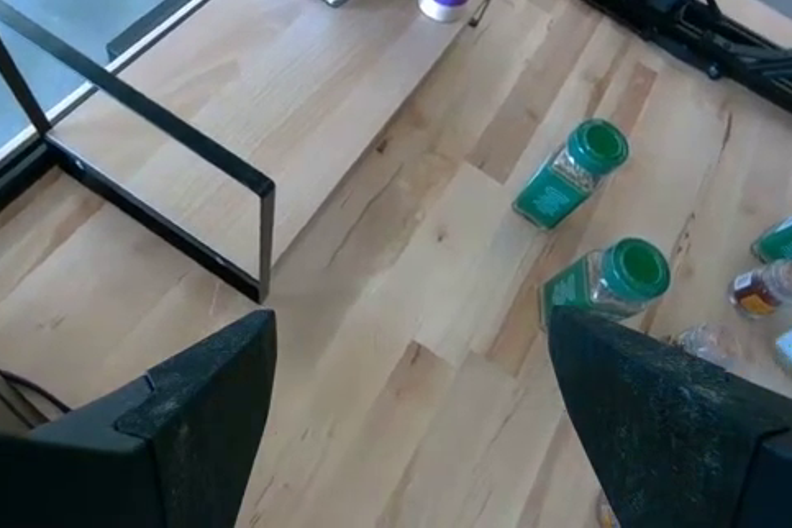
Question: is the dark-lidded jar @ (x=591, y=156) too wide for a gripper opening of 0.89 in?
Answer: Yes.

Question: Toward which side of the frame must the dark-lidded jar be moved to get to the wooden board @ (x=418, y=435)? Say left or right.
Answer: Left.

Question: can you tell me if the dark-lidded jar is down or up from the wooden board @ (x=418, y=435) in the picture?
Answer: Up.

